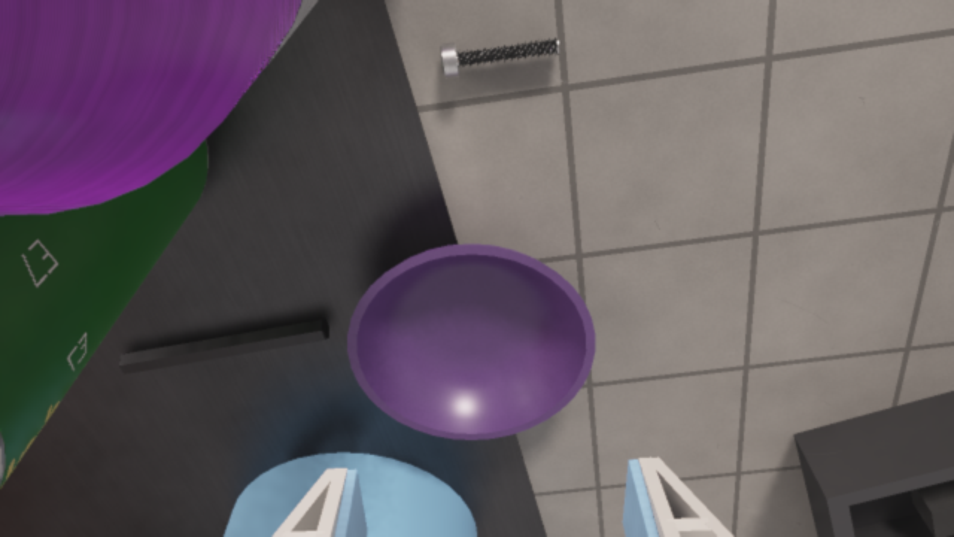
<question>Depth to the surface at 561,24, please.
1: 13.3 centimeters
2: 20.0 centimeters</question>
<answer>2</answer>
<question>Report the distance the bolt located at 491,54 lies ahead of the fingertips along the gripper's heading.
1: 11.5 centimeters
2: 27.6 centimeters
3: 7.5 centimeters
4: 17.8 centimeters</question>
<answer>1</answer>
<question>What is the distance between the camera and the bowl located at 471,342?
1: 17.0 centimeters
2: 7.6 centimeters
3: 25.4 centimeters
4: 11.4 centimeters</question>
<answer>3</answer>
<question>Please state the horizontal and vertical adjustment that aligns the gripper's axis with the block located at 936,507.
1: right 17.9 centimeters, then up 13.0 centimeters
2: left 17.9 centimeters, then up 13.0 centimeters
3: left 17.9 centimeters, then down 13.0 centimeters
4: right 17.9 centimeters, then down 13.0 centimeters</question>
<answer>4</answer>
